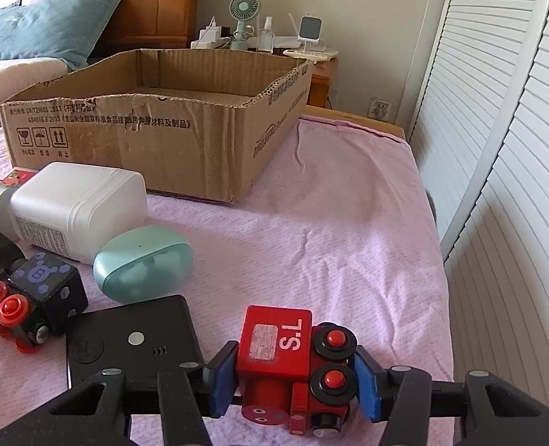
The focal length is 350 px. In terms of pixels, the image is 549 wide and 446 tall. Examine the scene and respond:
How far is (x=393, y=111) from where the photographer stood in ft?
4.212

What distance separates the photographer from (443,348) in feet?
0.557

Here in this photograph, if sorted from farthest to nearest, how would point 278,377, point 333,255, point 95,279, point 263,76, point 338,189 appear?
point 263,76 → point 338,189 → point 333,255 → point 95,279 → point 278,377

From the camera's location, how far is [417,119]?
1200 mm

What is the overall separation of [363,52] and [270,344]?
129.9 centimetres

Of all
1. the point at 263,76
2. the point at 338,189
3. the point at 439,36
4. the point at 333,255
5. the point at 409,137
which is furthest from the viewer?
the point at 409,137

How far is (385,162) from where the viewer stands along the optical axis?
1.140 ft

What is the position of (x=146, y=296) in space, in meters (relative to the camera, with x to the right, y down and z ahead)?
(-0.068, 0.037, 0.177)

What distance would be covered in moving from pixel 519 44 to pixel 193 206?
0.623 m

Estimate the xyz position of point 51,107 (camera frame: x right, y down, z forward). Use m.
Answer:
(-0.177, -0.098, 0.233)

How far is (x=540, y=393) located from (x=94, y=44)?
4.384 feet

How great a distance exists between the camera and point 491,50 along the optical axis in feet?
1.966

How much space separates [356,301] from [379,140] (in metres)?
0.254

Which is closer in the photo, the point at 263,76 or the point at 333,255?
the point at 333,255

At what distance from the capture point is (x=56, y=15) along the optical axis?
851 mm

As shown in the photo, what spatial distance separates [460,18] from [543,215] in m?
0.803

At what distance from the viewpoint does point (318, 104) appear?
0.945 m

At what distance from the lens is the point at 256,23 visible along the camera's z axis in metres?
1.136

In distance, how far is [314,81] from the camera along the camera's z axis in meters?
0.896

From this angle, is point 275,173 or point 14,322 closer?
point 14,322

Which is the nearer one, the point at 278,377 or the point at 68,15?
the point at 278,377

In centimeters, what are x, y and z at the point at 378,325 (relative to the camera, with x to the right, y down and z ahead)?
(5.5, 5.4, 17.8)

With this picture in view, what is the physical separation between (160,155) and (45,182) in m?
0.084
